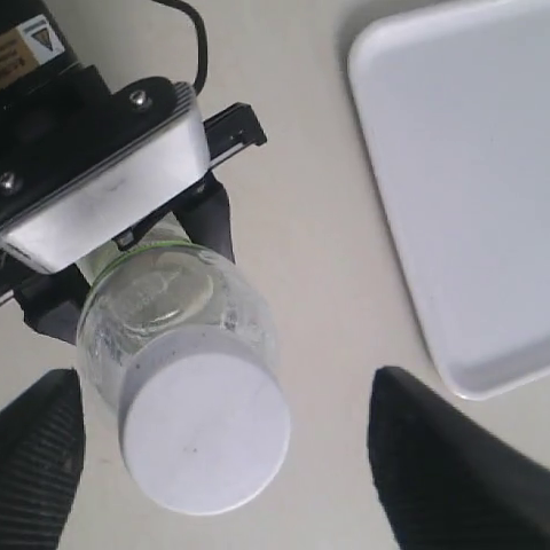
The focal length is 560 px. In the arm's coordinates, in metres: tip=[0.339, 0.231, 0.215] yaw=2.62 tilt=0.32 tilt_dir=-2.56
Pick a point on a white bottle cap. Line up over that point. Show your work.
White bottle cap: pixel (204, 435)
Going straight down, the gripper lands at: (225, 402)
Error right in the picture ≈ -0.004 m
Error up in the picture ≈ -0.007 m
Picture right, in the arm's axes = (cos(yaw), sin(yaw)) = (cos(2.62), sin(2.62)) = (-0.867, 0.498)
Picture up, in the arm's axes = (-sin(yaw), cos(yaw)) = (-0.498, -0.867)
Move = error right * picture right + error up * picture up = -0.004 * (-0.867, 0.498) + (-0.007) * (-0.498, -0.867) = (0.007, 0.004) m
Goal = tip + move = (0.339, 0.231) + (0.007, 0.004) = (0.346, 0.235) m
Distance to move = sqrt(0.007^2 + 0.004^2) = 0.008 m
Lined up before the move (within 0.02 m)? 0.008 < 0.02, so yes
